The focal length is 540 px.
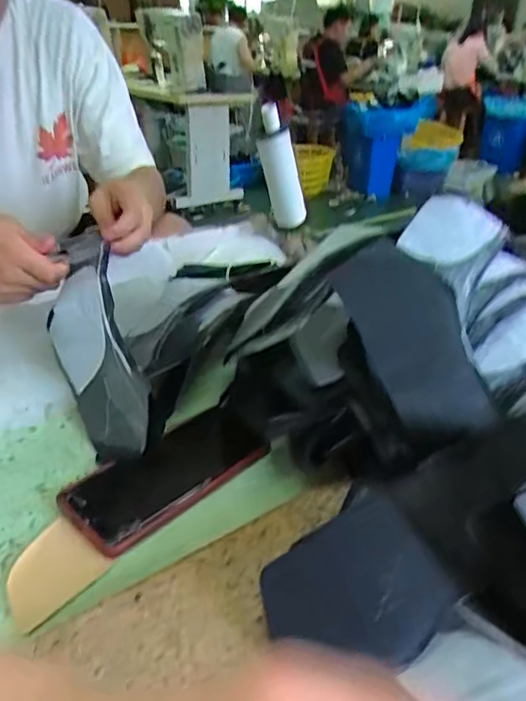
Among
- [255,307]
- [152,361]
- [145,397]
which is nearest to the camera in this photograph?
[145,397]

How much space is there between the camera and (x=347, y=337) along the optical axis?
407 mm

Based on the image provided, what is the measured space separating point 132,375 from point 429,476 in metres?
0.269

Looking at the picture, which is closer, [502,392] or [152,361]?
[502,392]

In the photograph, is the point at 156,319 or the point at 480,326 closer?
the point at 480,326

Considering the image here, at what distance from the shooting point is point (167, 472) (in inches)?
16.94

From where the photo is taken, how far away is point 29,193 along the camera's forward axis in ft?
3.102

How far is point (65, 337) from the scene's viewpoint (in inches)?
20.40

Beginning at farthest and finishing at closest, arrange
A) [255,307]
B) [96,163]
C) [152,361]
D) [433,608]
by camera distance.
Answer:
[96,163], [255,307], [152,361], [433,608]

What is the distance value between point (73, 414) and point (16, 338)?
14.8 centimetres

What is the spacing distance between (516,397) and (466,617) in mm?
183

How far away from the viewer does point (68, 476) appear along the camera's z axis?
439 millimetres

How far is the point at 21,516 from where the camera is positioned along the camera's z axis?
403 mm

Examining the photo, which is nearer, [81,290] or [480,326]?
[480,326]

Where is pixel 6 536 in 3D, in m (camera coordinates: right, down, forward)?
(-0.184, 0.134, 0.387)

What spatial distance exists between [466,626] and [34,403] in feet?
1.304

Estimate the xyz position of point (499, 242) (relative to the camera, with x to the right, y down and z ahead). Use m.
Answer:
(0.198, -0.090, 0.450)

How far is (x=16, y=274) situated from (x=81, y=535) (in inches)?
12.12

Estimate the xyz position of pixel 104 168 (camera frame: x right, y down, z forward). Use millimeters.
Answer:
(-267, -307, 910)

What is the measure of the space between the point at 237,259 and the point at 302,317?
316mm

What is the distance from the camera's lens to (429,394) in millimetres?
370

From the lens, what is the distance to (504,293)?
1.402 feet

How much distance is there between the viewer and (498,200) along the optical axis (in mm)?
2045
